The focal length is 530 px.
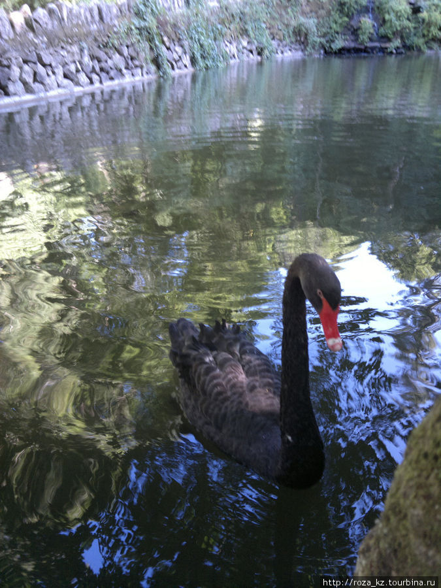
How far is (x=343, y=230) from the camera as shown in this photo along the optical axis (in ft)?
16.4

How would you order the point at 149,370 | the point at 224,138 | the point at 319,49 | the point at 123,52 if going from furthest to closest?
the point at 319,49 > the point at 123,52 > the point at 224,138 > the point at 149,370

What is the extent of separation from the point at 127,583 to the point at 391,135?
818cm

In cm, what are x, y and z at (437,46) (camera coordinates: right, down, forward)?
(1237, -1410, 3038)

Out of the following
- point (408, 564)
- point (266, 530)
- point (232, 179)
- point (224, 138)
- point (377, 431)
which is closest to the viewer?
point (408, 564)

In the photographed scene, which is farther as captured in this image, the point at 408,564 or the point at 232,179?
the point at 232,179

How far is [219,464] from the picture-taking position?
242 cm

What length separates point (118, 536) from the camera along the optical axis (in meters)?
2.03

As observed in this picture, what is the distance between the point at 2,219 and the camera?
5336mm

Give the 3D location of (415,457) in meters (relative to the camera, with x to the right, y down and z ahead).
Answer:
(0.41, 0.35, 1.13)

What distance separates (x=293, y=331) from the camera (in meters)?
2.10

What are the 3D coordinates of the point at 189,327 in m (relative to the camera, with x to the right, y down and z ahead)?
(-0.18, 0.19, 3.04)

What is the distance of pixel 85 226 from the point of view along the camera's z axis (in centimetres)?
516

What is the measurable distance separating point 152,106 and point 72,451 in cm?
1091

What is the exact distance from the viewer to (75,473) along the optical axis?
234cm

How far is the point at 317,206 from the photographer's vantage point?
561 centimetres

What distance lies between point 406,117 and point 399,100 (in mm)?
2501

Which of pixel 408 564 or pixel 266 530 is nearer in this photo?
pixel 408 564

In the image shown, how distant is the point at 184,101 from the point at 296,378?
38.7 feet

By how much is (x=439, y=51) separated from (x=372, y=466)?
1313 inches

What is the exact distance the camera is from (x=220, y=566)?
1914 mm

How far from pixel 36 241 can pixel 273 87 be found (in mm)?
12218

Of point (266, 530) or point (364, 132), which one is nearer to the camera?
point (266, 530)
